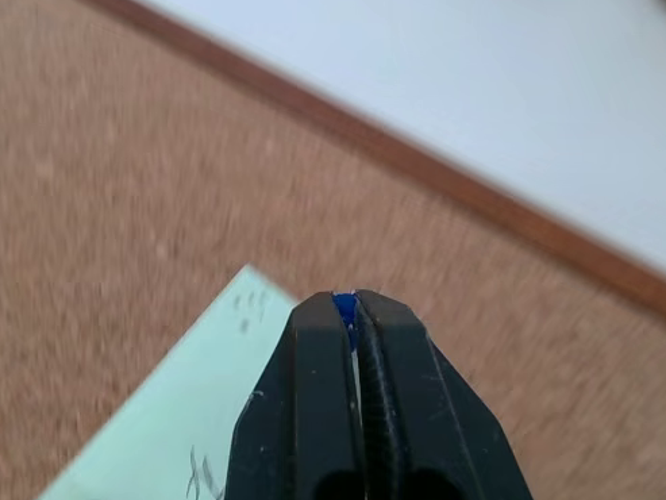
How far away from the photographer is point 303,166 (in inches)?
7.14

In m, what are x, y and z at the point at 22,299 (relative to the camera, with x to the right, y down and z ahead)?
(-0.080, 0.013, 0.130)

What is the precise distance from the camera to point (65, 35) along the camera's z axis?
0.718ft

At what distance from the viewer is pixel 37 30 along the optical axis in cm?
21.9

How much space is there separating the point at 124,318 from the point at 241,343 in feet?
0.100

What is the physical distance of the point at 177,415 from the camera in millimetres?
117

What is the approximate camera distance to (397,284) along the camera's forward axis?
0.500 feet

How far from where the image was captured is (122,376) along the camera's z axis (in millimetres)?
121

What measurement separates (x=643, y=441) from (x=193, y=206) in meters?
0.134

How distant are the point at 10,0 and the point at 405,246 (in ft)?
0.709

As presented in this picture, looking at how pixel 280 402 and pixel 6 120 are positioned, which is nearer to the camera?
pixel 280 402

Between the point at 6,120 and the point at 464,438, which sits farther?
the point at 6,120

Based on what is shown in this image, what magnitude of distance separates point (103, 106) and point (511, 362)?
0.161 metres

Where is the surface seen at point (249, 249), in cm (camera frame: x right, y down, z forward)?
(-2.4, 0.0, 15.3)

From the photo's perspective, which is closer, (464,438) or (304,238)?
(464,438)

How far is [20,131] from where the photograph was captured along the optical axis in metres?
0.174

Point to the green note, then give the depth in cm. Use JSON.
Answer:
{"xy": [156, 470], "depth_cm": 10.8}

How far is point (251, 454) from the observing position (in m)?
0.061
